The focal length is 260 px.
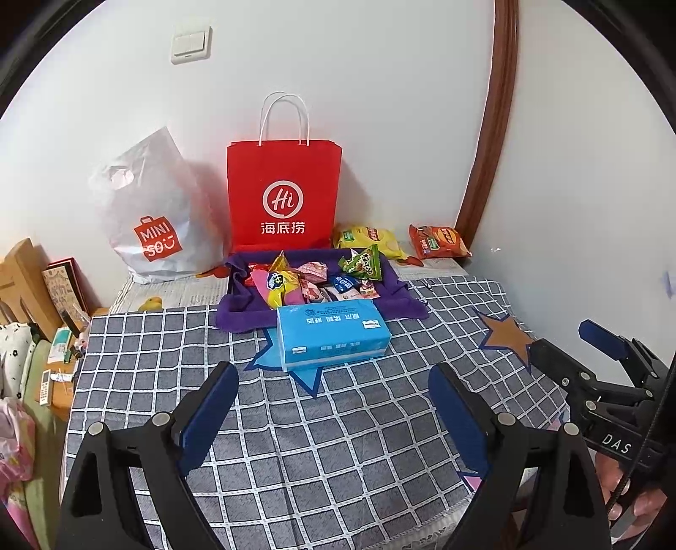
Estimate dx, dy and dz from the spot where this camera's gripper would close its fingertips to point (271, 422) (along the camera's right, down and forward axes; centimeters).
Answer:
(-7.8, 12.5, 15.9)

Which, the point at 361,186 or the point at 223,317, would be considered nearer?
the point at 223,317

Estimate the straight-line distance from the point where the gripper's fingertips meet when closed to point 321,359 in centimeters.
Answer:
23.9

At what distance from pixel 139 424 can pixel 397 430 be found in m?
0.346

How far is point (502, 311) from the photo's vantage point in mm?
531

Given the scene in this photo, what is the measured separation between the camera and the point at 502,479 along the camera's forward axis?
4.5cm

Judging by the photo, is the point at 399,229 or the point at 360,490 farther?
the point at 399,229

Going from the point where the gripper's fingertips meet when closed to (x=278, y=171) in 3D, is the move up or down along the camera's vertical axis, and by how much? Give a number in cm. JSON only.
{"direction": "up", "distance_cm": 27.6}

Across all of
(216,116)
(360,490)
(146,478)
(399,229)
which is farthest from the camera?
(399,229)

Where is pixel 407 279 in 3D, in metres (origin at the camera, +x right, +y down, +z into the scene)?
(0.175, -0.034, 0.598)

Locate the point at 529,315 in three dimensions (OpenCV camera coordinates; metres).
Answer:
(0.532, 0.058, 0.560)

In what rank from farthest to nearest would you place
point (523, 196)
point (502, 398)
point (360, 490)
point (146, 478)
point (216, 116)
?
point (523, 196) → point (216, 116) → point (502, 398) → point (360, 490) → point (146, 478)

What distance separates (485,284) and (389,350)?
396 mm

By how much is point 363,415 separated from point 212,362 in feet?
0.762

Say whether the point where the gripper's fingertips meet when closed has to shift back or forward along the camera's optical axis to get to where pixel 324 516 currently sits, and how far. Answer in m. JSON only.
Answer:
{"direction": "forward", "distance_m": 0.075}

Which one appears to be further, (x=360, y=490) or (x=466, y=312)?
(x=466, y=312)

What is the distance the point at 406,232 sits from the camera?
764 millimetres

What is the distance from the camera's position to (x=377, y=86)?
461 millimetres

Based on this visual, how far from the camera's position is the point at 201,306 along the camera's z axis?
43.6 cm

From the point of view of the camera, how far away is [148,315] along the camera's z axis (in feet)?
1.269

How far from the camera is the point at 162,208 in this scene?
39.3cm

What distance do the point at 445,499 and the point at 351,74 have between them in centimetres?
78.0

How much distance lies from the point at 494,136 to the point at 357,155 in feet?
1.404

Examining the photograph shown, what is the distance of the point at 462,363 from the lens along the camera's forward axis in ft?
1.307

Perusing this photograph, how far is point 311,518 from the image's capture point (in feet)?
0.664

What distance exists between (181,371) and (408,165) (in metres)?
0.695

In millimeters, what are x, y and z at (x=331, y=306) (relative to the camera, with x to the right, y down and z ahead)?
(-3, 19, 396)
